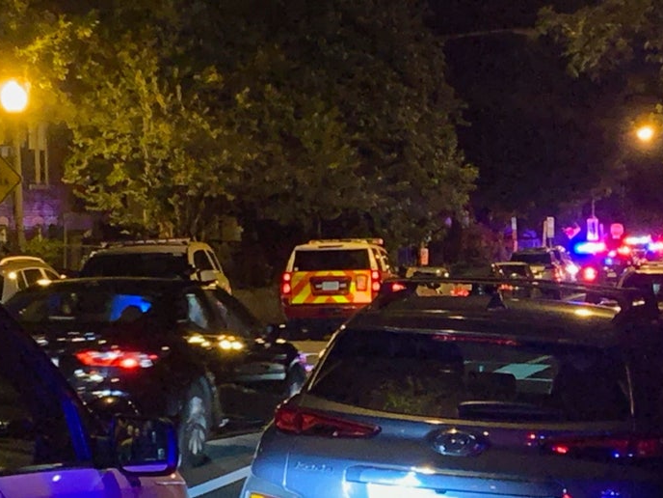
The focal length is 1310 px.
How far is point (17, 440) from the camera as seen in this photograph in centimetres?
382

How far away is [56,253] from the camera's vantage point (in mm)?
28068

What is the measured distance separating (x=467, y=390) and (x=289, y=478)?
0.82 m

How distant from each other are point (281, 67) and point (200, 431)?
787 inches

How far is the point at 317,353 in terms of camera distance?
21.2m

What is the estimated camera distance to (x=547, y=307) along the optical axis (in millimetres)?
6109

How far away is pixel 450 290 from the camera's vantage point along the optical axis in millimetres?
24358

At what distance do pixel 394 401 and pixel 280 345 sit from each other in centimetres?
677

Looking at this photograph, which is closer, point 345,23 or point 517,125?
point 345,23

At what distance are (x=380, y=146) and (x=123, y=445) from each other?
101 ft

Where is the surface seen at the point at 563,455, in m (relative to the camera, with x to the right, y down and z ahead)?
(0.88, 0.78, 4.94)

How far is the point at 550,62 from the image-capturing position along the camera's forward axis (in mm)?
48655

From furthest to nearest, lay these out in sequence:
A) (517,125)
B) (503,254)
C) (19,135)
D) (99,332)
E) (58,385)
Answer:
(503,254) → (517,125) → (19,135) → (99,332) → (58,385)

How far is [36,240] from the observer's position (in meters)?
27.6

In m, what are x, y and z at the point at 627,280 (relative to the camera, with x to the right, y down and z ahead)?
(3.39, 0.36, 14.92)

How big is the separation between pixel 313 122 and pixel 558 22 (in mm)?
11874

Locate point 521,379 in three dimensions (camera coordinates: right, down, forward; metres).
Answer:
(1.12, 0.77, 7.65)

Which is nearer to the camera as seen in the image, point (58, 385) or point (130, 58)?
point (58, 385)

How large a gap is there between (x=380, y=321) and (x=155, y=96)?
21.3 meters

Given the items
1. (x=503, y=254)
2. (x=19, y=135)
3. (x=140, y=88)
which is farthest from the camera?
(x=503, y=254)

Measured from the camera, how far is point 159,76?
88.3 feet

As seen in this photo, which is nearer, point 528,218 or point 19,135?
point 19,135

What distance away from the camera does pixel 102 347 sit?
31.9ft
